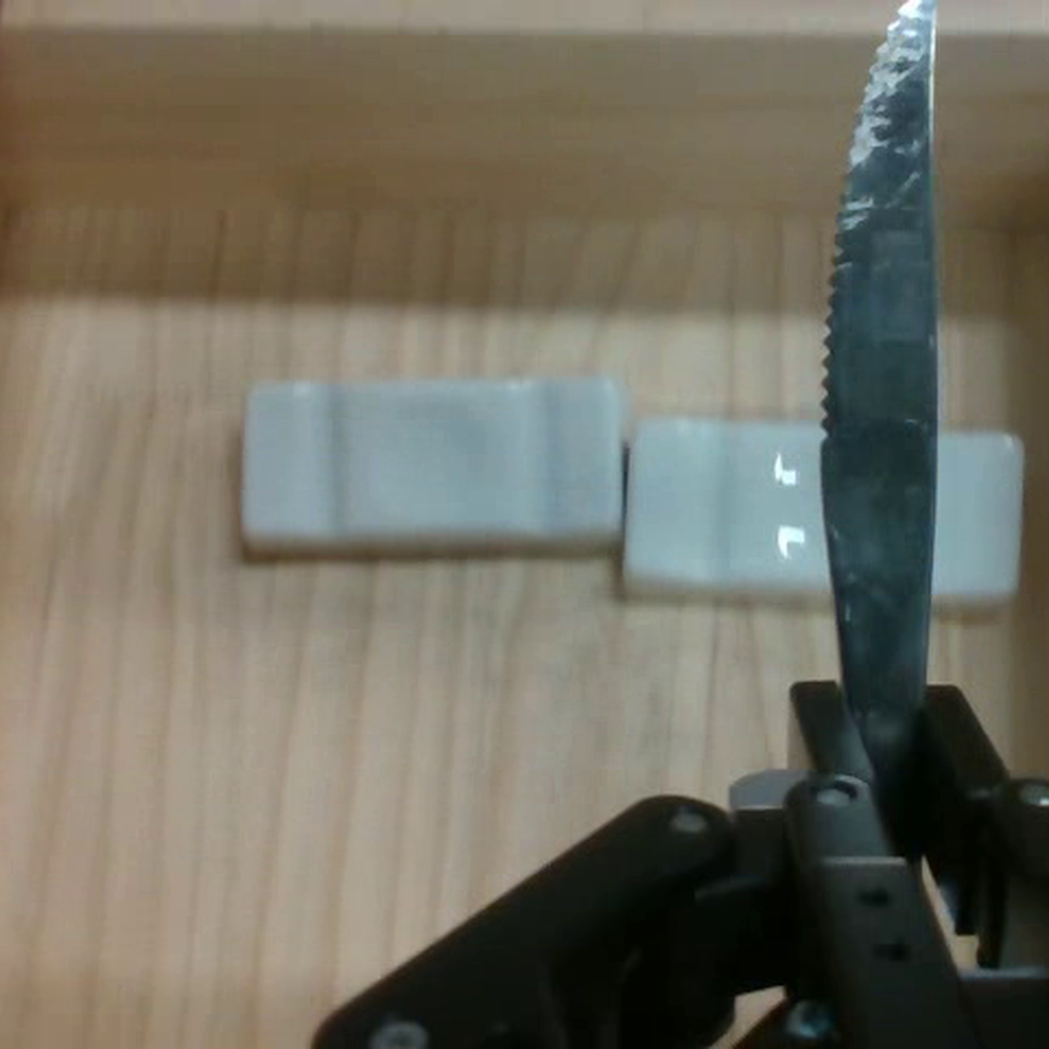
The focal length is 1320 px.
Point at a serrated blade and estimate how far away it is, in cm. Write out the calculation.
Position in the image: (890, 438)
Edges: (827, 411), (938, 411)
Size in the image = 938 - 827 = 111 px
Actual size ≈ 1.4 cm
Depth = focal length × actual size / size in the image = 1320 × 1.4 / 111 = 16.6 cm
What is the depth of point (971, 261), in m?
0.38
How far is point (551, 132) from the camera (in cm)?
34.9
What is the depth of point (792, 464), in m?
0.35
